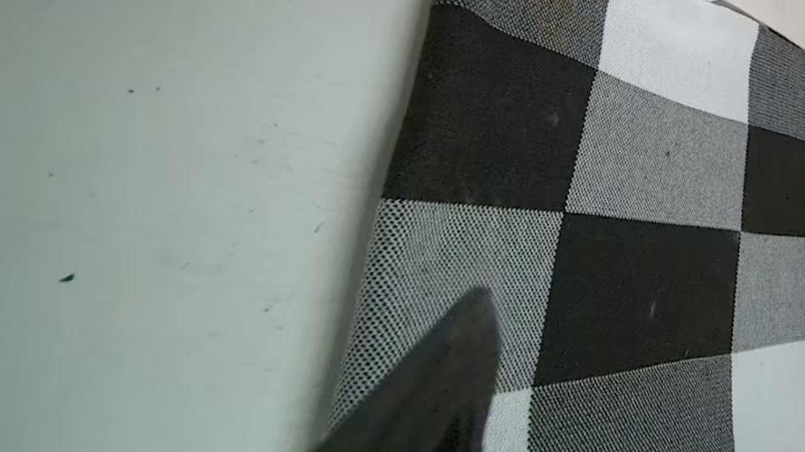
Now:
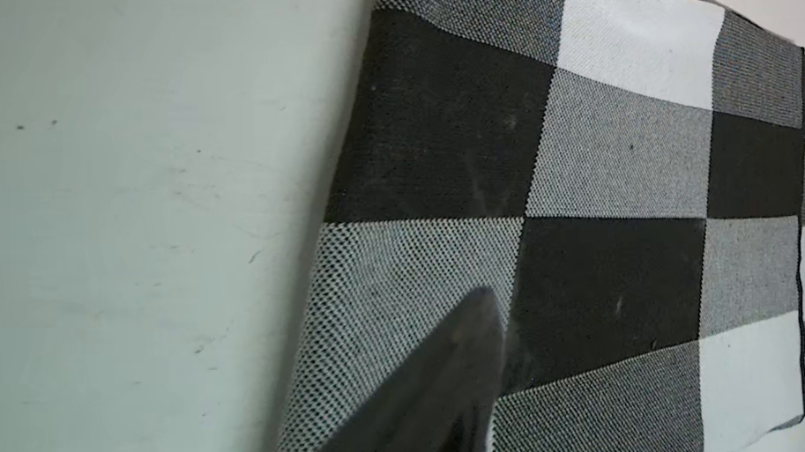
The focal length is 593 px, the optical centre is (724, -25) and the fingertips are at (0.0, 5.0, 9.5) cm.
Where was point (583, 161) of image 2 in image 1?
[621, 163]
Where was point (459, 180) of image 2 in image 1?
[505, 171]
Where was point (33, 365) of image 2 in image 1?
[130, 306]
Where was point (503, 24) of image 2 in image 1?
[549, 25]
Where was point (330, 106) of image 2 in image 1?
[390, 92]
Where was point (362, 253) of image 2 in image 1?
[414, 231]
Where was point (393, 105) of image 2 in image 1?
[447, 93]
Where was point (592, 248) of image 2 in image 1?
[627, 249]
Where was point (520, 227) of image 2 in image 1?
[559, 222]
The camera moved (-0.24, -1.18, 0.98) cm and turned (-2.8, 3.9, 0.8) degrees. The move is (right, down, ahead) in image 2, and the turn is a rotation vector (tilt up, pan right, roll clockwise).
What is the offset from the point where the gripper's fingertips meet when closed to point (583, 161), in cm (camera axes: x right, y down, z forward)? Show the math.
In image 1: (621, 163)
Lens distortion: small
Without the rotation = (621, 163) rotated by (2.8, -3.9, -0.8) degrees = (583, 136)
Shift in y = 136 - 161 = -25 px
Pixels from centre = 136 - (-25) = 161 px
Depth = (focal length * move down - pixels from centre * move ahead) / shift = (593 * (-1.18) - 161 * 0.98) / (-25) = (-699.74 - 157.78) / (-25) = -857.52 / (-25) = 34.3 cm
Right of the camera ~ -8.2 cm
Down from the camera ~ 10.1 cm
Offset = (right, down, depth) - fingertips = (-8.2, 10.1, 34.3) - (0.0, 5.0, 9.5) = (-8.2, 5.1, 24.8) cm
Between the fingers? no
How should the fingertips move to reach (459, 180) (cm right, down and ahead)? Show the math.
In image 1: (505, 171)
Lens distortion: small
Without the rotation = (505, 171) rotated by (2.8, -3.9, -0.8) degrees = (464, 148)
Shift in y = 148 - 180 = -32 px
Pixels from centre = 148 - (-25) = 173 px
Depth = (focal length * move down - pixels from centre * move ahead) / shift = (593 * (-1.18) - 173 * 0.98) / (-32) = (-699.74 - 169.54) / (-32) = -869.28 / (-32) = 27.2 cm
Right of the camera ~ -12.1 cm
Down from the camera ~ 8.8 cm
Offset = (right, down, depth) - fingertips = (-12.1, 8.8, 27.2) - (0.0, 5.0, 9.5) = (-12.1, 3.8, 17.7) cm
Between the fingers? no
